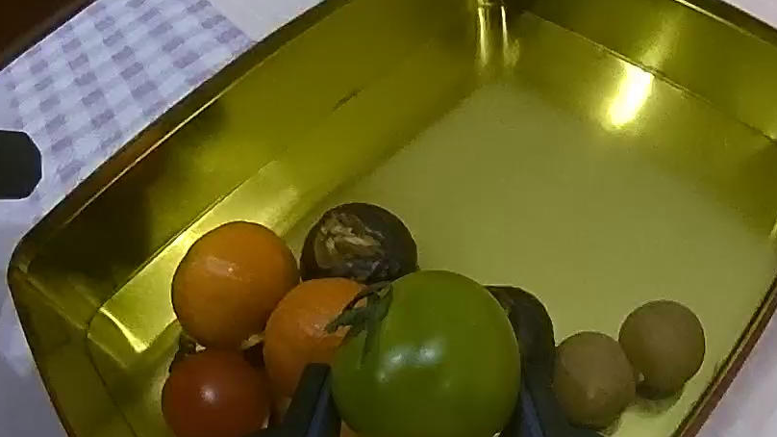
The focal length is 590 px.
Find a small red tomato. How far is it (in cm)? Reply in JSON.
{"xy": [213, 394], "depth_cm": 14.8}
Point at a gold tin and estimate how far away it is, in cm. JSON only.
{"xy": [576, 129], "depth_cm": 21.6}
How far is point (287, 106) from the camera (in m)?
0.219
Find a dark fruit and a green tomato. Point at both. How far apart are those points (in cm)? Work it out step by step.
Dark fruit: at (363, 242), depth ≈ 17.5 cm
Green tomato: at (427, 368), depth ≈ 9.8 cm
Offset across the image ≈ 2.7 cm
Depth offset = 17.5 - 9.8 = 7.7 cm
Distance = √(offset across the image² + depth offset²) = √(2.7² + 7.7²) = 8.2 cm
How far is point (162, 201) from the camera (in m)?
0.197
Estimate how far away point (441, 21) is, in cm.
25.2
